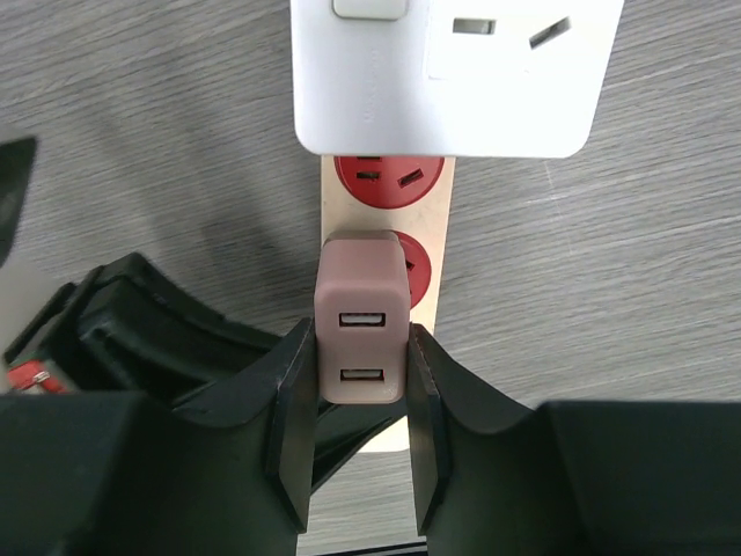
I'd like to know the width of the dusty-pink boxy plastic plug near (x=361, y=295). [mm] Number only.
25
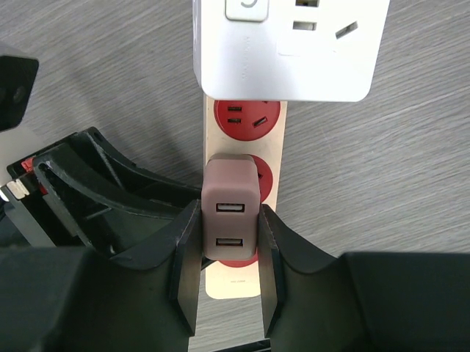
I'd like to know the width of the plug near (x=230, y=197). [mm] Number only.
25
